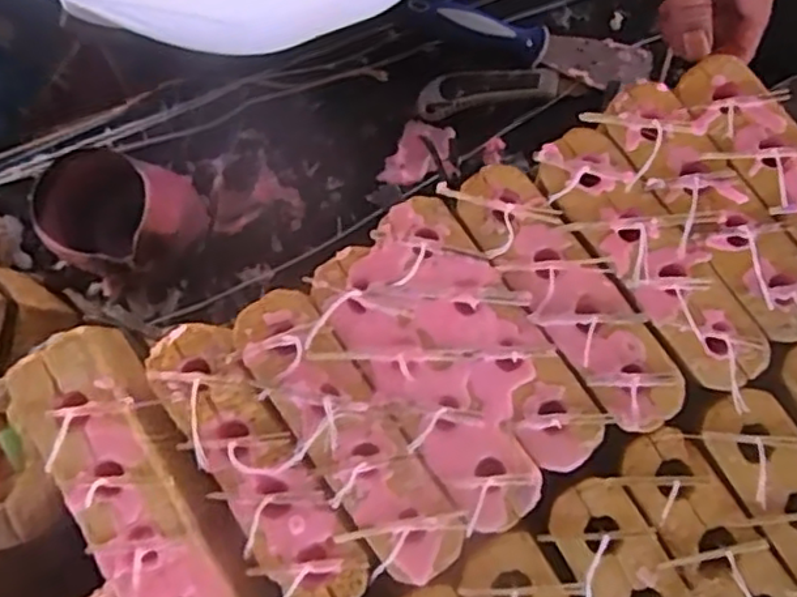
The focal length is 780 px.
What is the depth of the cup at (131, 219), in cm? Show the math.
Edges: (31, 214), (209, 214)
Physical size ≈ 13.2 cm
Apparent size = 209 - 31 = 178 px
Distance from the camera = focal length · physical size / apparent size = 780 · 13.2 / 178 = 57.8 cm
